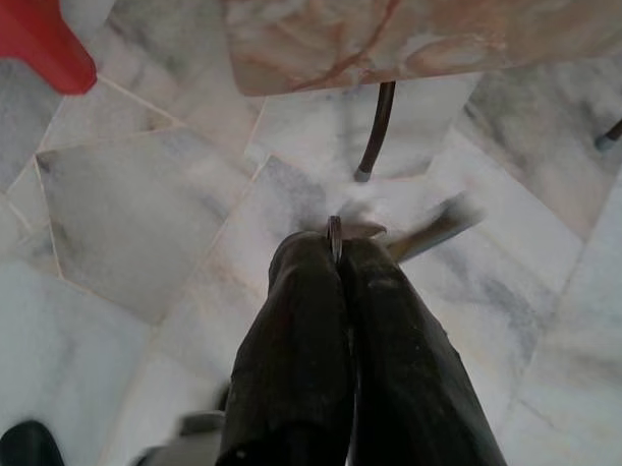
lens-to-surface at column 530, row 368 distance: 68.9 centimeters
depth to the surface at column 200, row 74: 71.0 centimeters
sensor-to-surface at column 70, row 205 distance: 65.4 centimeters
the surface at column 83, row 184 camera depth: 66.1 centimeters
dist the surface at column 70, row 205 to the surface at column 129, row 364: 27.2 centimeters
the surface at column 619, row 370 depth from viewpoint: 70.4 centimeters
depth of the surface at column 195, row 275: 65.4 centimeters
